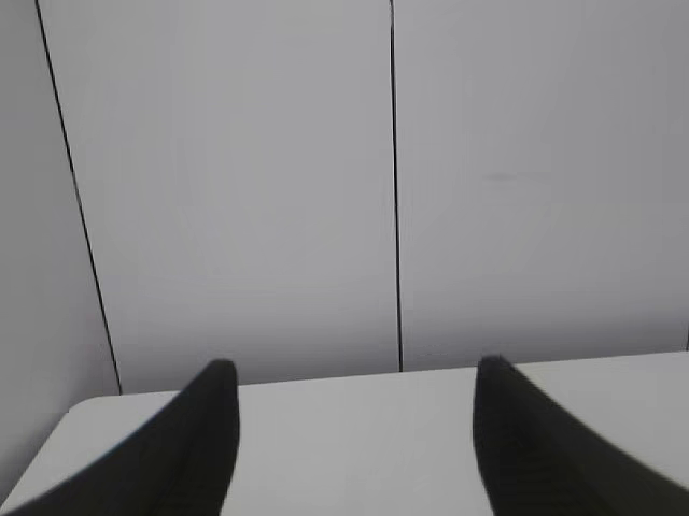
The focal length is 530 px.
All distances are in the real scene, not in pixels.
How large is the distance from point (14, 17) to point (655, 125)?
73.5cm

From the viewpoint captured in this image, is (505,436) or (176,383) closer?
(505,436)

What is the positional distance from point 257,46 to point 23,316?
392mm

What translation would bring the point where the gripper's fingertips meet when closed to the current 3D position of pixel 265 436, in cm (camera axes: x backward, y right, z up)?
(-43.8, -8.6, -17.1)

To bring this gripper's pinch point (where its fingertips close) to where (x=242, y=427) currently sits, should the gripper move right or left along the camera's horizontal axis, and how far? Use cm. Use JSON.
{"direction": "left", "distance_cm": 11.3}

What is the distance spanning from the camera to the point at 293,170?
25.75 inches

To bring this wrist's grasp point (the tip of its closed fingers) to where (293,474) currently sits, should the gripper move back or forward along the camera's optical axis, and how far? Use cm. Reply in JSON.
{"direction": "forward", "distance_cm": 38.4}

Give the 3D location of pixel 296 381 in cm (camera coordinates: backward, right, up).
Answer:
(-67.8, -6.1, -18.0)

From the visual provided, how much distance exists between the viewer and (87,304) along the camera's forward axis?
687 millimetres

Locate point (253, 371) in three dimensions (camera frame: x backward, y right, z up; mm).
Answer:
(-739, -127, -183)

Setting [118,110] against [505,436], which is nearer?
[505,436]

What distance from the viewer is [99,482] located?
0.074m

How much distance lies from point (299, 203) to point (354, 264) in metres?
0.108

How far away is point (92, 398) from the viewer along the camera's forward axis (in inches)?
27.19

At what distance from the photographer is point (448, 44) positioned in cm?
60.8

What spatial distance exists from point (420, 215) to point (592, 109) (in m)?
0.236

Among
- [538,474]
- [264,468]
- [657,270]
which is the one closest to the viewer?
[538,474]

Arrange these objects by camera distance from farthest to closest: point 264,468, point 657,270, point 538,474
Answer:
point 657,270 → point 264,468 → point 538,474

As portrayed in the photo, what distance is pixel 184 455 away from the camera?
86mm

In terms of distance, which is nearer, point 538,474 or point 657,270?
point 538,474

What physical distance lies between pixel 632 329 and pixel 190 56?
0.664 m

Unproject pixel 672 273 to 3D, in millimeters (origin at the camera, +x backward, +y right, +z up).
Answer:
(-696, 426, -43)

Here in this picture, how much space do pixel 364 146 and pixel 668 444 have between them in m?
0.441

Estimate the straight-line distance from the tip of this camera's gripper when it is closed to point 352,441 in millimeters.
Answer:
455

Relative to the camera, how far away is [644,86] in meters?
0.625

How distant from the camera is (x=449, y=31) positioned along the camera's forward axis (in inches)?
23.79

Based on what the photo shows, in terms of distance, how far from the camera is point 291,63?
61.5cm
